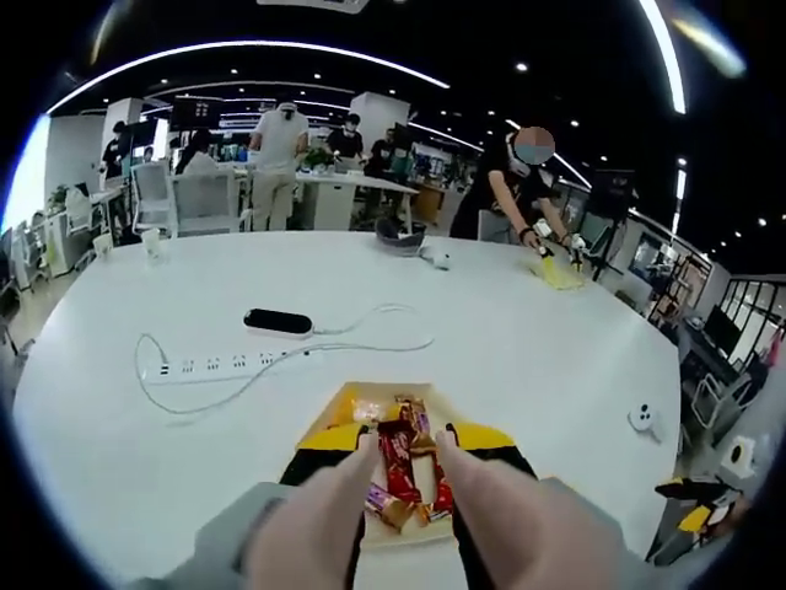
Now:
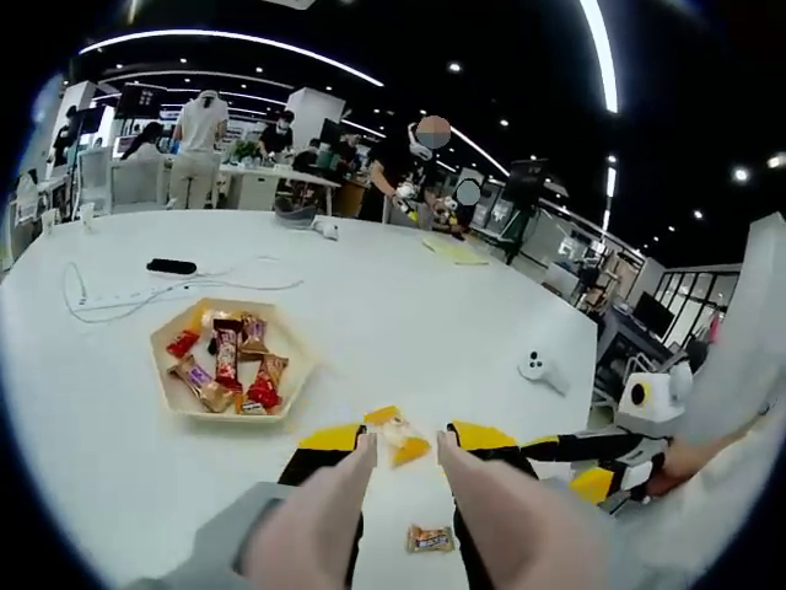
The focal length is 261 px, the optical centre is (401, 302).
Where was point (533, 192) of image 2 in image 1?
[620, 205]
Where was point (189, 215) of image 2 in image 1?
[277, 240]
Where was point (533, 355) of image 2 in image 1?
[644, 408]
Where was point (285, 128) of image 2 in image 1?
[352, 131]
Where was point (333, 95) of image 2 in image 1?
[397, 98]
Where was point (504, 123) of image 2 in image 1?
[574, 123]
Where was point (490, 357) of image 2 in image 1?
[609, 410]
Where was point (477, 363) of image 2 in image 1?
[601, 419]
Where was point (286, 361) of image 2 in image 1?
hidden
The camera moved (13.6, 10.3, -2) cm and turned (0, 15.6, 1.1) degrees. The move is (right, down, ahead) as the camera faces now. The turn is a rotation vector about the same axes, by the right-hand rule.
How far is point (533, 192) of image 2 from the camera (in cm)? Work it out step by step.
Same point in image 1: (620, 205)
Lens distortion: too large to triangulate
Estimated depth ≈ 142.8 cm
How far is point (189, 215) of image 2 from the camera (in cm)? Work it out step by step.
Same point in image 1: (277, 240)
Lens distortion: too large to triangulate
Estimated depth ≈ 60.4 cm
